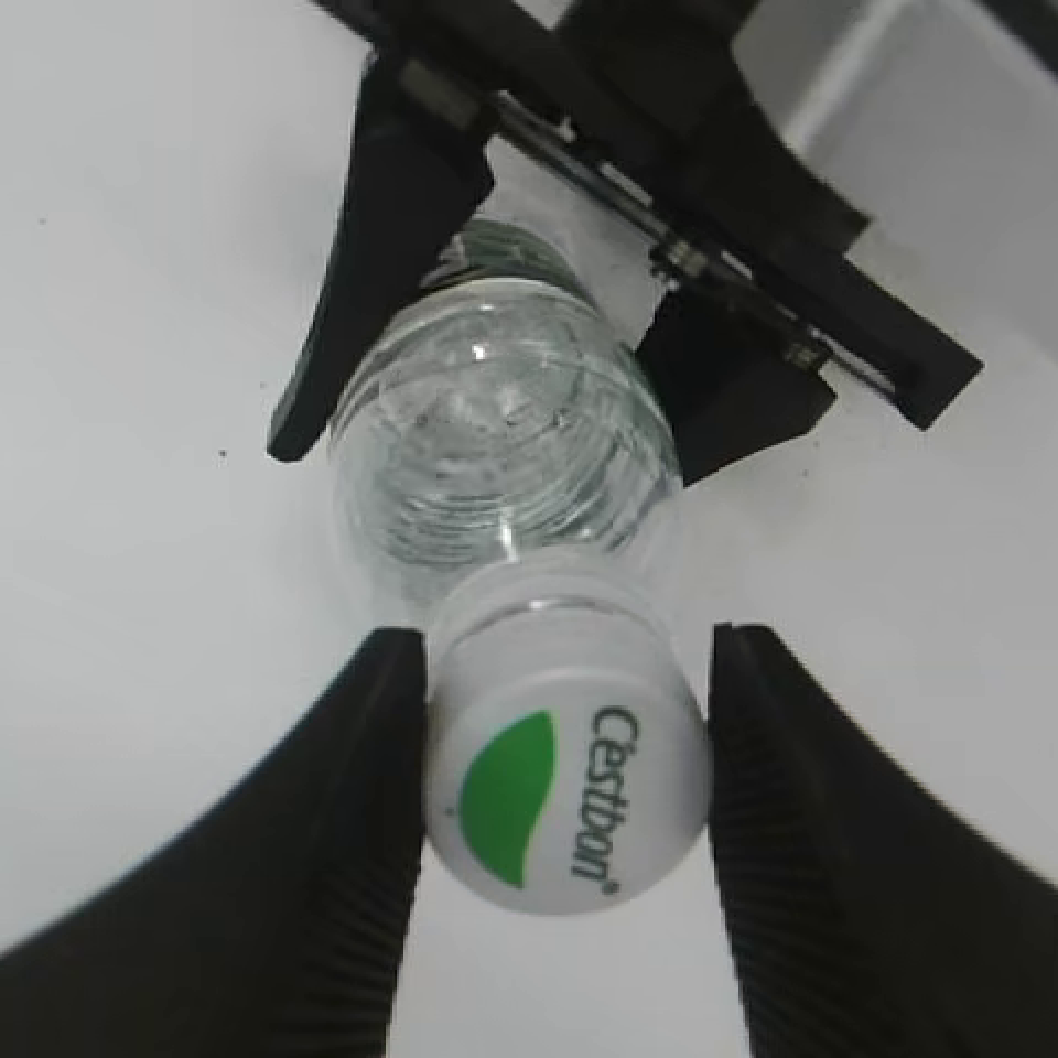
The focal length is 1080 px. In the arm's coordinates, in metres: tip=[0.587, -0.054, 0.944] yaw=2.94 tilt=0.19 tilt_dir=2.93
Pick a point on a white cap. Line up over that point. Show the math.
White cap: at (563, 787)
Going straight down, the gripper lands at: (572, 715)
Offset right in the picture: about -0.003 m
Offset up in the picture: about -0.004 m
Picture right, in the arm's axes = (cos(yaw), sin(yaw)) = (cos(2.94), sin(2.94)) = (-0.980, 0.200)
Picture up, in the arm's axes = (-sin(yaw), cos(yaw)) = (-0.200, -0.980)
Move = offset right * picture right + offset up * picture up = -0.003 * (-0.980, 0.200) + (-0.004) * (-0.200, -0.980) = (0.004, 0.003) m
Target = tip + move = (0.587, -0.054) + (0.004, 0.003) = (0.591, -0.051) m
Distance to move = sqrt(0.004^2 + 0.003^2) = 0.005 m
Already lined up (within 0.02 m)? 0.005 < 0.02, so yes
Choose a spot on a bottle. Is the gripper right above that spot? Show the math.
Bottle: at (501, 441)
Going straight down, the gripper lands at: (572, 715)
Offset right in the picture: about 0.002 m
Offset up in the picture: about 0.007 m
Picture right, in the arm's axes = (cos(yaw), sin(yaw)) = (cos(2.94), sin(2.94)) = (-0.980, 0.200)
Picture up, in the arm's axes = (-sin(yaw), cos(yaw)) = (-0.200, -0.980)
Move = offset right * picture right + offset up * picture up = 0.002 * (-0.980, 0.200) + 0.007 * (-0.200, -0.980) = (-0.003, -0.006) m
Target = tip + move = (0.587, -0.054) + (-0.003, -0.006) = (0.584, -0.060) m
Distance to move = sqrt((-0.003)^2 + (-0.006)^2) = 0.007 m
Lined up (within 0.02 m)? 0.007 < 0.02, so yes
